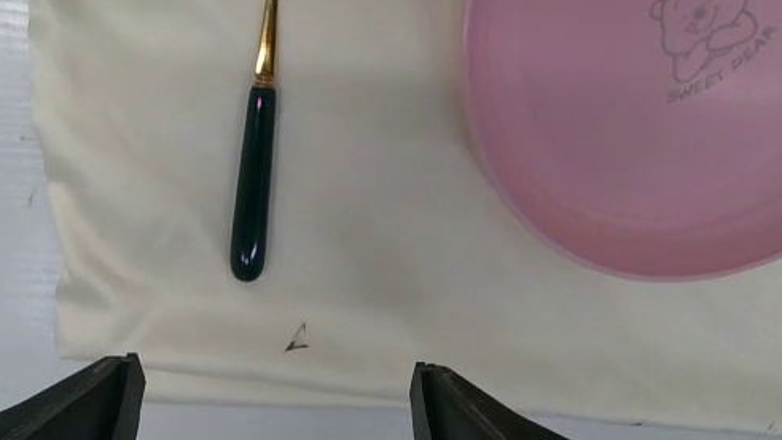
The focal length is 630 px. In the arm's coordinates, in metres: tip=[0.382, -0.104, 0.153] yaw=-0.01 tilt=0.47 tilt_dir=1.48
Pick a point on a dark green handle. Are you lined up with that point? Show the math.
Dark green handle: at (255, 204)
Going straight down, the gripper lands at: (272, 218)
Offset right in the picture ≈ -0.007 m
Offset up in the picture ≈ 0.007 m
Picture right, in the arm's axes = (cos(yaw), sin(yaw)) = (cos(-0.01), sin(-0.01)) = (1.000, -0.010)
Picture up, in the arm's axes = (-sin(yaw), cos(yaw)) = (0.010, 1.000)
Move = offset right × picture right + offset up × picture up = -0.007 × (1.000, -0.010) + 0.007 × (0.010, 1.000) = (-0.007, 0.007) m
New position = tip + move = (0.382, -0.104) + (-0.007, 0.007) = (0.375, -0.097) m
Length of the move = √((-0.007)² + 0.007²) = 0.010 m
Lined up (within 0.02 m)? 0.010 < 0.02, so yes
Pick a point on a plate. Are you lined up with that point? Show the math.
Plate: at (649, 93)
Going straight down, the gripper lands at: (272, 218)
Offset right in the picture ≈ 0.153 m
Offset up in the picture ≈ 0.054 m
Picture right, in the arm's axes = (cos(yaw), sin(yaw)) = (cos(-0.01), sin(-0.01)) = (1.000, -0.010)
Picture up, in the arm's axes = (-sin(yaw), cos(yaw)) = (0.010, 1.000)
Move = offset right × picture right + offset up × picture up = 0.153 × (1.000, -0.010) + 0.054 × (0.010, 1.000) = (0.154, 0.052) m
New position = tip + move = (0.382, -0.104) + (0.154, 0.052) = (0.536, -0.052) m
Length of the move = √(0.154² + 0.052²) = 0.163 m
Lined up (within 0.02 m)? 0.163 ≥ 0.02, so no
